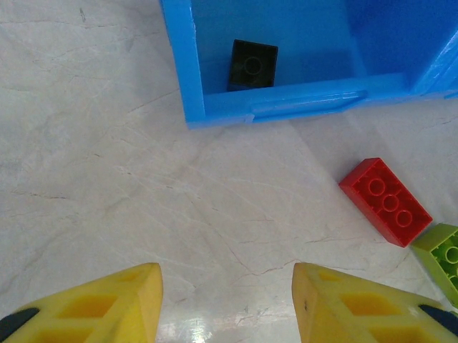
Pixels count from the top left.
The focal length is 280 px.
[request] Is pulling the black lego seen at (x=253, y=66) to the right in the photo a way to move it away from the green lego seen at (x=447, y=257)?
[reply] no
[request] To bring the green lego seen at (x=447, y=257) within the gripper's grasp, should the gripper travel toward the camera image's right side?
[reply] yes
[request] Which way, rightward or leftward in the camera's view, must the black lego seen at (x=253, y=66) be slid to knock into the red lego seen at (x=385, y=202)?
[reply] rightward
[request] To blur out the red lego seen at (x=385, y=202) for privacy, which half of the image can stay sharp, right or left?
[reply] left
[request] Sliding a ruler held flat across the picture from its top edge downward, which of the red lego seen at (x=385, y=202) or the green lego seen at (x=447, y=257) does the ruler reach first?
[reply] the red lego
